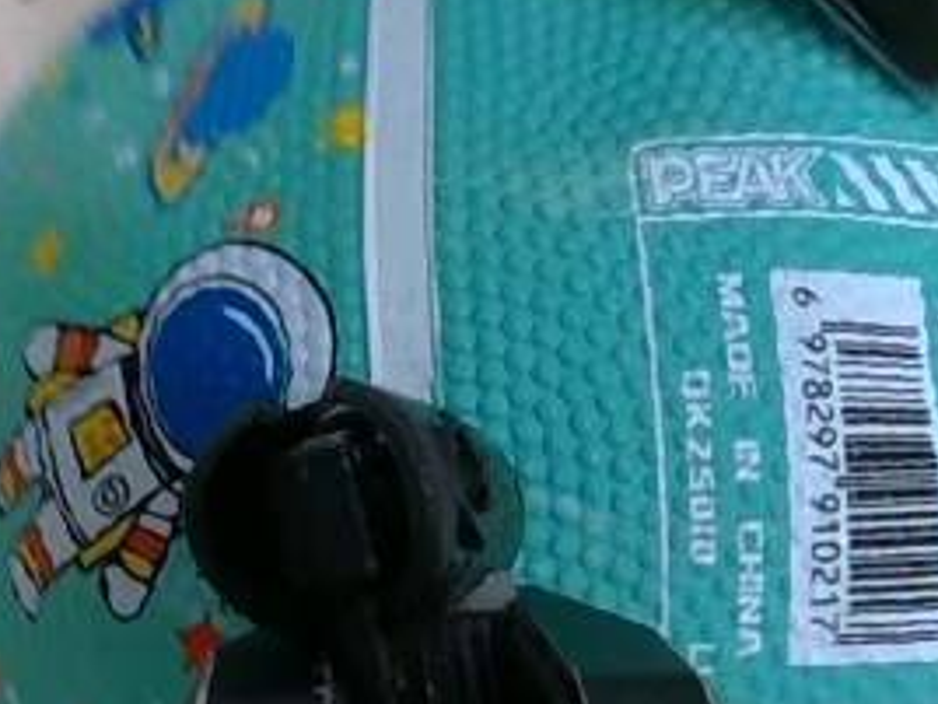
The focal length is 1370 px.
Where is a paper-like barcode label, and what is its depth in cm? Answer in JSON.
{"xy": [866, 460], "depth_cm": 10.8}
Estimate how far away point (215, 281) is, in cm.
11.8
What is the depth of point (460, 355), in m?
0.110
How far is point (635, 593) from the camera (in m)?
0.105
